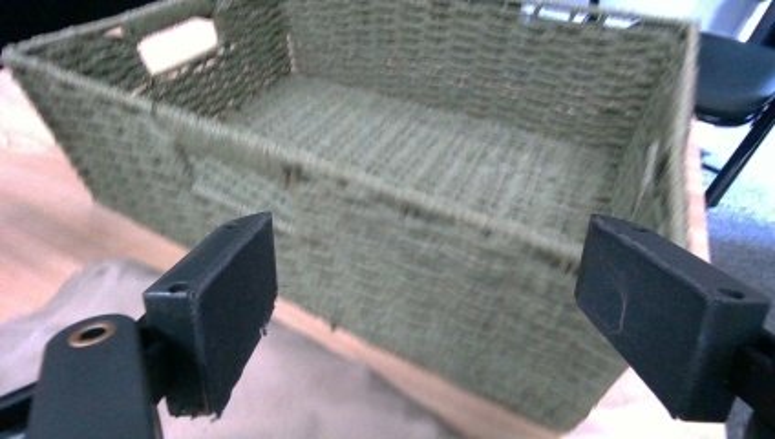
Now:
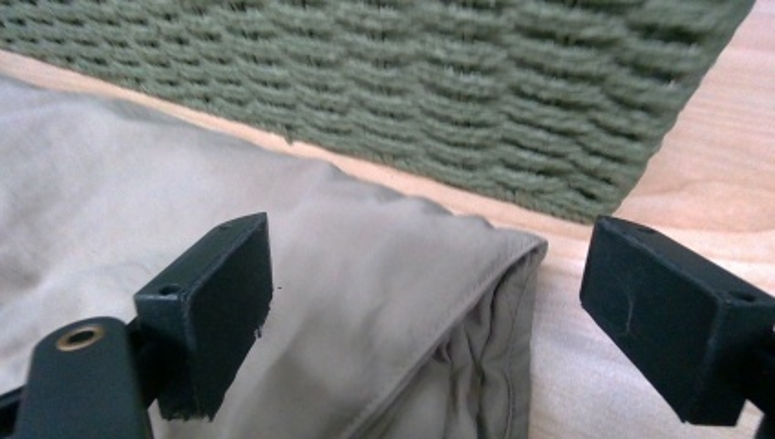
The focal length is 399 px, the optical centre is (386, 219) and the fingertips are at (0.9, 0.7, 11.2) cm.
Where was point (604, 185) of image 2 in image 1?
[567, 409]
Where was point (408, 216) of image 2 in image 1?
[426, 436]
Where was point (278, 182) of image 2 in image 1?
[329, 380]
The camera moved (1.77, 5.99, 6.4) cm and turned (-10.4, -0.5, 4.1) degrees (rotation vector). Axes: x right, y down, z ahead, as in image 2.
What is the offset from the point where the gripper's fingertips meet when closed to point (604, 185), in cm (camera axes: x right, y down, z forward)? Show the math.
Same point in image 1: (567, 409)
Lens distortion: small
Without the rotation = (567, 409) rotated by (10.4, 0.5, -4.1) degrees = (570, 315)
Parallax in y = 315 - 185 = 130 px
Pixels from centre = 315 - 219 = 96 px
Depth = (focal length * move down - pixels from centre * move ahead) / parallax = (399 * 5.99 - 96 * 6.4) / 130 = (2390.01 - 614.4) / 130 = 1775.61 / 130 = 13.7 cm
Right of the camera = (x - centre x) * depth / focal length = (604 - 386) * 13.7 / 399 = 7.5 cm
Down from the camera = (y - centre y) * depth / focal length = (185 - 219) * 13.7 / 399 = -1.2 cm
From the fingertips = (right, down, depth) - fingertips = (7.5, -1.2, 13.7) - (0.9, 0.7, 11.2) = (6.6, -1.9, 2.5) cm
Between the fingers? no
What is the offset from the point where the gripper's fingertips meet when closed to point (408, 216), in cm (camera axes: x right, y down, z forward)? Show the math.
Same point in image 1: (426, 436)
Lens distortion: small
Without the rotation = (426, 436) rotated by (10.4, 0.5, -4.1) degrees = (438, 347)
Parallax in y = 347 - 216 = 131 px
Pixels from centre = 347 - 219 = 128 px
Depth = (focal length * move down - pixels from centre * move ahead) / parallax = (399 * 5.99 - 128 * 6.4) / 131 = (2390.01 - 819.2) / 131 = 1570.81 / 131 = 12.0 cm
Right of the camera = (x - centre x) * depth / focal length = (408 - 386) * 12.0 / 399 = 0.7 cm
Down from the camera = (y - centre y) * depth / focal length = (216 - 219) * 12.0 / 399 = -0.1 cm
From the fingertips = (right, down, depth) - fingertips = (0.7, -0.1, 12.0) - (0.9, 0.7, 11.2) = (-0.2, -0.8, 0.8) cm
Between the fingers? maybe
